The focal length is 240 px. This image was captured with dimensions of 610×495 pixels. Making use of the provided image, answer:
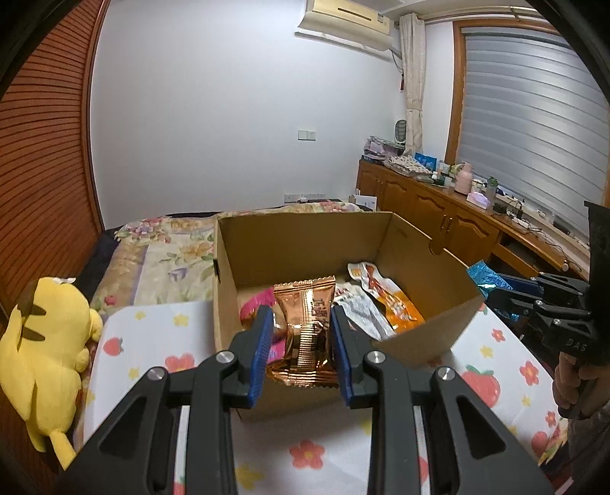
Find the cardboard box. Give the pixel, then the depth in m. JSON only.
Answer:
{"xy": [305, 236], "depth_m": 0.367}

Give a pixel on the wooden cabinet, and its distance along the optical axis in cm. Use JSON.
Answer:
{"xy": [439, 213], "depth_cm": 142.0}

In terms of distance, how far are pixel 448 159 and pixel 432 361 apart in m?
1.964

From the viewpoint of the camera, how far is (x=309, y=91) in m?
1.688

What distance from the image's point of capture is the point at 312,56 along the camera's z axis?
1.500 m

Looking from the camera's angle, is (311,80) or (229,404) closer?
(229,404)

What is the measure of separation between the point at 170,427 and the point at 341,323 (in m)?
0.087

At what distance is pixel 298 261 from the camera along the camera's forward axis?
386 mm

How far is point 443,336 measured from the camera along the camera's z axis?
0.223 m

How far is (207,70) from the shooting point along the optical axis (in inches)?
51.37

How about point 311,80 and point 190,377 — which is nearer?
point 190,377

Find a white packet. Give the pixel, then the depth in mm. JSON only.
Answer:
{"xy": [362, 308], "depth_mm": 337}

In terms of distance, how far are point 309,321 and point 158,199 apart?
2.081 metres

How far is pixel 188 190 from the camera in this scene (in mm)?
1785

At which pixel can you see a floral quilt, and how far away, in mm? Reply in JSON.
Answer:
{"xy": [172, 248], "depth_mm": 928}

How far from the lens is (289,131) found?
183.6cm

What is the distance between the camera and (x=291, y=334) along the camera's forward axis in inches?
4.72

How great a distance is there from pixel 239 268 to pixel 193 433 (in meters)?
0.320

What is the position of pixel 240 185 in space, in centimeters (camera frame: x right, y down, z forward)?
(-54.7, -58.4, 194.4)

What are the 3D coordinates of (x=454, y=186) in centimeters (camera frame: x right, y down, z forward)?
(115.2, -50.6, 146.7)

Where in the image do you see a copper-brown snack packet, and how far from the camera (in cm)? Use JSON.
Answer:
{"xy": [305, 331], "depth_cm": 12.0}

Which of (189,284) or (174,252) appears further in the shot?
(174,252)
